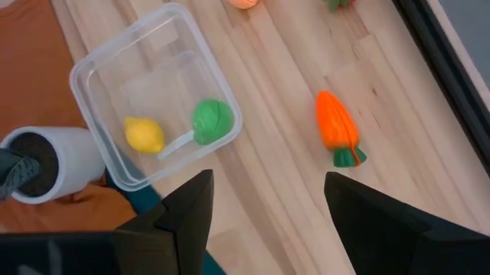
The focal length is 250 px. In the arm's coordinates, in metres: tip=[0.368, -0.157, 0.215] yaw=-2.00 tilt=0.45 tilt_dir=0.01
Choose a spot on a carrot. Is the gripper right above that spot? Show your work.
Carrot: pixel (339, 133)
Going straight down, the gripper lands at: (285, 162)
Error right in the picture: about 0.060 m
Error up in the picture: about 0.034 m
Picture right, in the arm's axes = (cos(yaw), sin(yaw)) = (cos(-2.00), sin(-2.00)) = (-0.416, -0.909)
Picture up, in the arm's axes = (-sin(yaw), cos(yaw)) = (0.909, -0.416)
Move = error right * picture right + error up * picture up = 0.060 * (-0.416, -0.909) + 0.034 * (0.909, -0.416) = (0.006, -0.069) m
Goal = tip + move = (0.368, -0.157) + (0.006, -0.069) = (0.374, -0.226) m
Distance to move = sqrt(0.006^2 + (-0.069)^2) = 0.069 m
Lined up (within 0.02 m)? 0.069 >= 0.02, so no
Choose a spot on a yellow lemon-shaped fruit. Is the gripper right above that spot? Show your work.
Yellow lemon-shaped fruit: pixel (145, 137)
Going straight down, the gripper lands at: (285, 162)
Error right in the picture: about -0.168 m
Error up in the picture: about 0.031 m
Picture right, in the arm's axes = (cos(yaw), sin(yaw)) = (cos(-2.00), sin(-2.00)) = (-0.416, -0.909)
Picture up, in the arm's axes = (-sin(yaw), cos(yaw)) = (0.909, -0.416)
Move = error right * picture right + error up * picture up = -0.168 * (-0.416, -0.909) + 0.031 * (0.909, -0.416) = (0.098, 0.140) m
Goal = tip + move = (0.368, -0.157) + (0.098, 0.140) = (0.466, -0.017) m
Distance to move = sqrt(0.098^2 + 0.140^2) = 0.171 m
Lined up (within 0.02 m)? 0.171 >= 0.02, so no
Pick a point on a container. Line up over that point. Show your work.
Container: pixel (150, 73)
Going straight down, the gripper lands at: (285, 162)
Error right in the picture: about -0.187 m
Error up in the picture: about 0.123 m
Picture right, in the arm's axes = (cos(yaw), sin(yaw)) = (cos(-2.00), sin(-2.00)) = (-0.416, -0.909)
Picture up, in the arm's axes = (-sin(yaw), cos(yaw)) = (0.909, -0.416)
Move = error right * picture right + error up * picture up = -0.187 * (-0.416, -0.909) + 0.123 * (0.909, -0.416) = (0.190, 0.119) m
Goal = tip + move = (0.368, -0.157) + (0.190, 0.119) = (0.558, -0.038) m
Distance to move = sqrt(0.190^2 + 0.119^2) = 0.224 m
Already lined up (within 0.02 m)? 0.224 >= 0.02, so no
